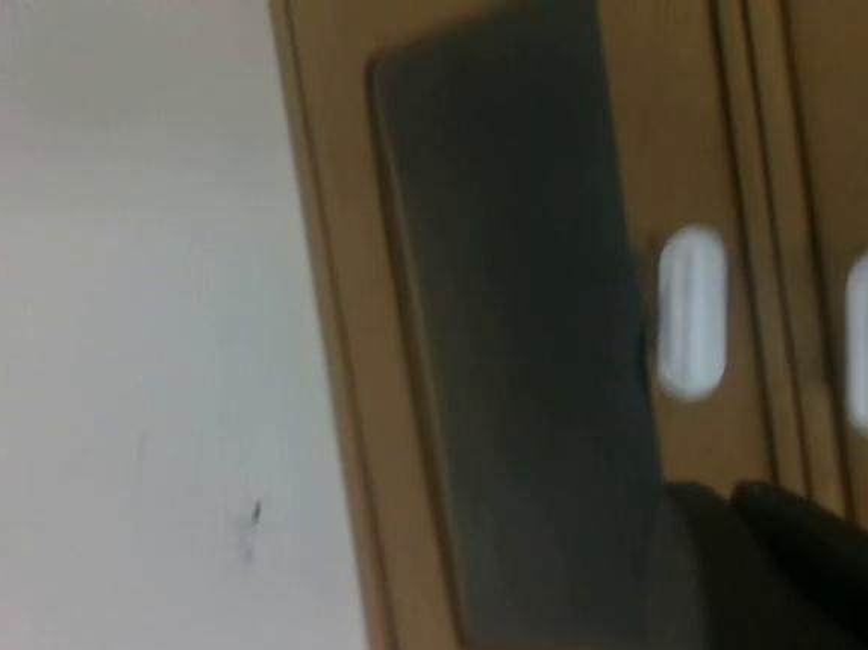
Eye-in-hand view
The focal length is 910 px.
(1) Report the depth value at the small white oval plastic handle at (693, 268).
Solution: approx. 22.8 cm
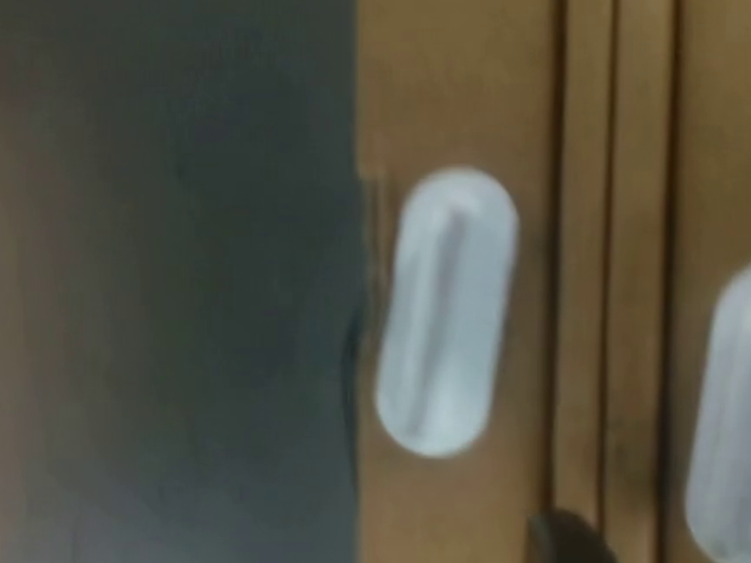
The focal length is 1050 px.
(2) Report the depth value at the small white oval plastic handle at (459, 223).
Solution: approx. 13.1 cm
